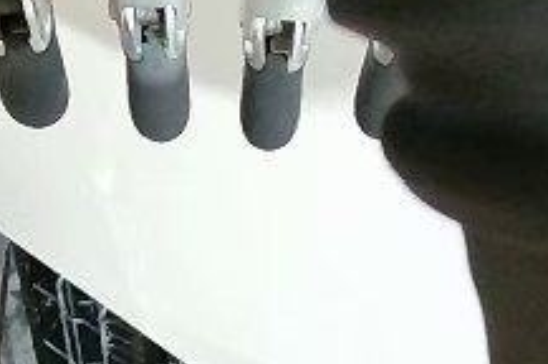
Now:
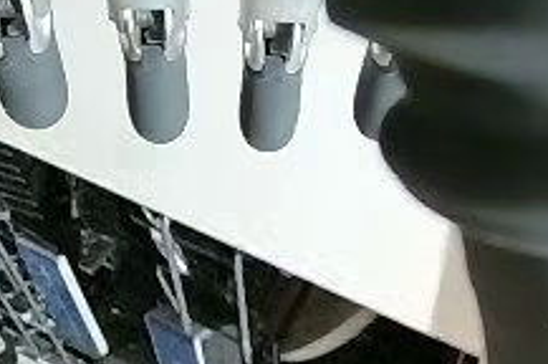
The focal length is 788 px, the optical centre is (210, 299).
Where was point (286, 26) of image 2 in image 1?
on the gripper
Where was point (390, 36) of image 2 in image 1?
on the gripper
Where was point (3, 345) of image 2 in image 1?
out of view
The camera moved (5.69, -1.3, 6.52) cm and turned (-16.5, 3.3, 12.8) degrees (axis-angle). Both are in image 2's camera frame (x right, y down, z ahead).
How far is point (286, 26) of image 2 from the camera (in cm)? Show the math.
Same point in image 1: it moves with the camera, so can't triangulate
Depth by eye: about 15.2 cm
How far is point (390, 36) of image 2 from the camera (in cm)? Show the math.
Same point in image 1: it moves with the camera, so can't triangulate
Depth by eye: about 6.2 cm
